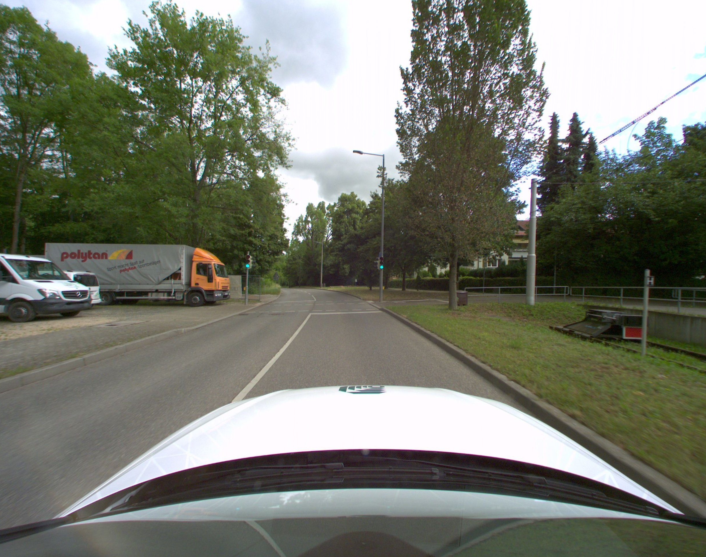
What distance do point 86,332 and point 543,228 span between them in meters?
26.1

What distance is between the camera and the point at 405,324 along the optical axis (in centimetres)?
965

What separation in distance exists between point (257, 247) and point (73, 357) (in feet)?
84.4

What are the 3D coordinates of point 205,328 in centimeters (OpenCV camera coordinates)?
(-504, 168, 963)

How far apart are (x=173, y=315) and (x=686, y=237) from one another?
30253mm

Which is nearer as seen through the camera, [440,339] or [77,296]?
[440,339]

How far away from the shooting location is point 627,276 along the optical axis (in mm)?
19842

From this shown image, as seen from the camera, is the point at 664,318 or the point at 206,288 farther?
the point at 206,288

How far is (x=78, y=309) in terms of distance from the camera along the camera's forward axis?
10648mm

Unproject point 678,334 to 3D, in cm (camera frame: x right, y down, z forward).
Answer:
(1089, 185, 913)

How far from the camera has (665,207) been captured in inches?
619

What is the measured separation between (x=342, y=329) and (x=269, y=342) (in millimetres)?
2482

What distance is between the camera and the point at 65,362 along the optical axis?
16.3ft

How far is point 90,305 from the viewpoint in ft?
36.8

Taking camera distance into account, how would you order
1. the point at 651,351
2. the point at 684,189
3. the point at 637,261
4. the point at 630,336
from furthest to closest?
the point at 637,261 → the point at 684,189 → the point at 630,336 → the point at 651,351

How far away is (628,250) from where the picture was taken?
18.0 m

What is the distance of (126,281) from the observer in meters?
15.8

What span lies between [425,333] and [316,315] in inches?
240

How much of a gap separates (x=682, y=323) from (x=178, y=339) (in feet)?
51.7

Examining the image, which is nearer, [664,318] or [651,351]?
[651,351]

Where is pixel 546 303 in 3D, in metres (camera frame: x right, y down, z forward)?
(10.35, 1.32, 14.73)

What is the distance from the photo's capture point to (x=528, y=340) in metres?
5.76

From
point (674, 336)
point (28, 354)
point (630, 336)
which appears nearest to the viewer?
point (28, 354)
